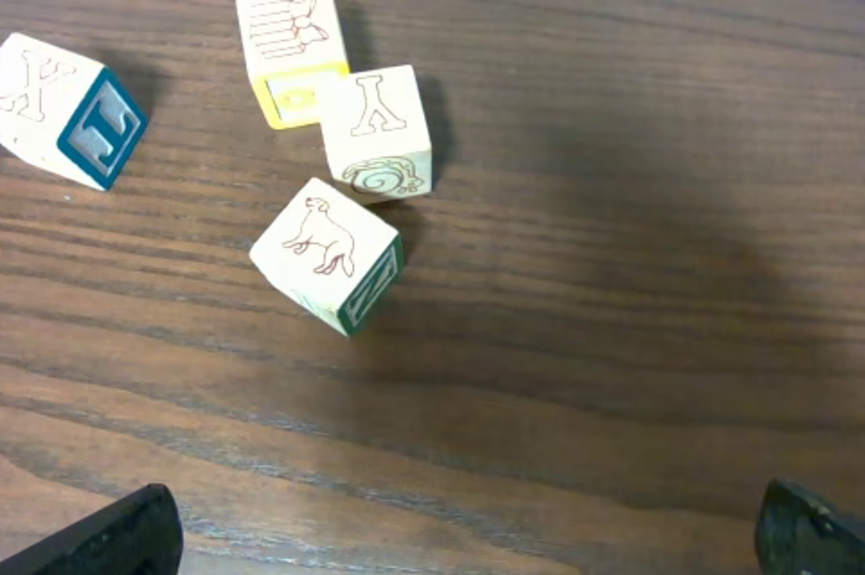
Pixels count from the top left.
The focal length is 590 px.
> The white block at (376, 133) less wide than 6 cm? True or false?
true
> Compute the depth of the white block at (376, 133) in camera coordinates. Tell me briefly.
The camera sees the white block at (376, 133) at a depth of 0.168 m.
